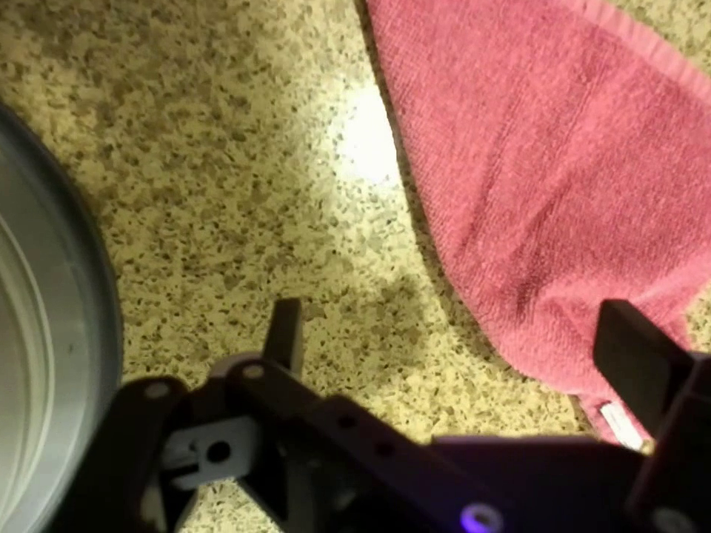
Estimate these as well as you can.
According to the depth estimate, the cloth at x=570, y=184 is 250 millimetres from the camera.
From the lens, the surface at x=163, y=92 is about 221 millimetres away.
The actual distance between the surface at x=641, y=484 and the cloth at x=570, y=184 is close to 196 millimetres.
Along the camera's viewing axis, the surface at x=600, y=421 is 271 millimetres out.
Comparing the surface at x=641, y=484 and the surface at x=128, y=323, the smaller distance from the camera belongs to the surface at x=641, y=484.
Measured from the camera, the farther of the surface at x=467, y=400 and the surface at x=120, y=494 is the surface at x=467, y=400.
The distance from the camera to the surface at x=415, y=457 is 83 millimetres.
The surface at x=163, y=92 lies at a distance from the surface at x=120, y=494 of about 180 millimetres.
